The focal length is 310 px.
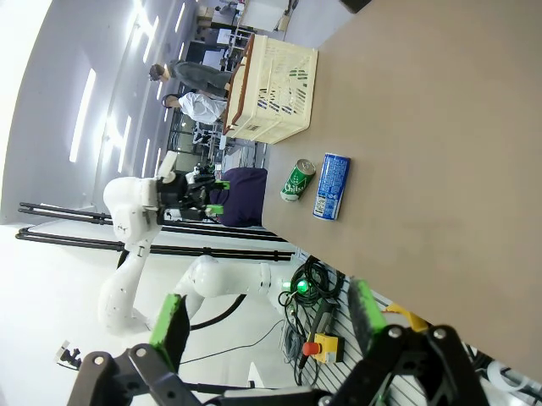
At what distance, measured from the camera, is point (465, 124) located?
0.317 m

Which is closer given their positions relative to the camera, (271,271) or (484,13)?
(484,13)

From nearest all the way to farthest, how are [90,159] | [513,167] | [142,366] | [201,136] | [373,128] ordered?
[142,366]
[513,167]
[373,128]
[90,159]
[201,136]

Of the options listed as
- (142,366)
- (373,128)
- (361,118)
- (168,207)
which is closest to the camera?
(142,366)

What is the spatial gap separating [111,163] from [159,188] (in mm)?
3206

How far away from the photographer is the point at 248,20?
164.85 inches

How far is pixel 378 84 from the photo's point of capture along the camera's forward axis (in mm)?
518

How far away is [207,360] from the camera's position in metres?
1.288

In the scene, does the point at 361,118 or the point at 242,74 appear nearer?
the point at 361,118

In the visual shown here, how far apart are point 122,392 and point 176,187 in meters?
0.684

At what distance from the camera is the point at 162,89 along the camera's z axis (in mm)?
4539

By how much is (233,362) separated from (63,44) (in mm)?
2709

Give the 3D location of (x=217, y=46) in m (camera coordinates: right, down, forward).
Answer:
(-0.963, -2.905, 4.893)

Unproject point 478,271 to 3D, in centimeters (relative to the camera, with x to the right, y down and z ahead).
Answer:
(23.0, 6.9, 27.9)

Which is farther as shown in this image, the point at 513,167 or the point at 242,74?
the point at 242,74

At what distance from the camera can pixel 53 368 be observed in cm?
110.4

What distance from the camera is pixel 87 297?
1.375 m

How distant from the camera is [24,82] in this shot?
1.560m

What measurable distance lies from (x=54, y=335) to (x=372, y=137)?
1.662m

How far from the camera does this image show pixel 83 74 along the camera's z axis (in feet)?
7.731

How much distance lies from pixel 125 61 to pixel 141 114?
3.228ft

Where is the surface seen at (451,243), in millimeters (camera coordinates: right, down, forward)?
(220, 42, 326)

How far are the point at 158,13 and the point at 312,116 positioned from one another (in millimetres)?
4345
